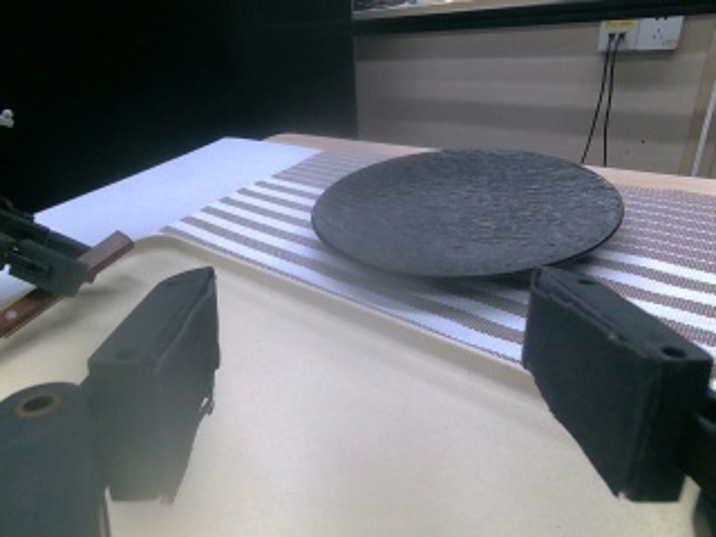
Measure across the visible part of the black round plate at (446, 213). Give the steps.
True size ≈ 19.9 cm
Opposite edges: (314, 213), (620, 213)
Size in the image = 620 - 314 = 306 px
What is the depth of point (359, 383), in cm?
23.0
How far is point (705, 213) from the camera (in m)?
0.328
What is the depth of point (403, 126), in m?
1.654
